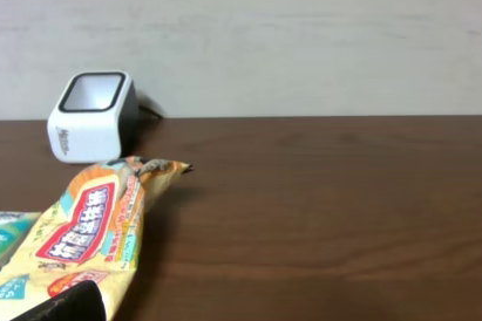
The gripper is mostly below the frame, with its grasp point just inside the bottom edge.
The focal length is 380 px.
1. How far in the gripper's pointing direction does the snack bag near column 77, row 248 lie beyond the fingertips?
6.9 in from the fingertips.
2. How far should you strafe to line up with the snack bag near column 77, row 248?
Maybe 6.7 in to the left.
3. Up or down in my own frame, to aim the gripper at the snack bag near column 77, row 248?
Move down.
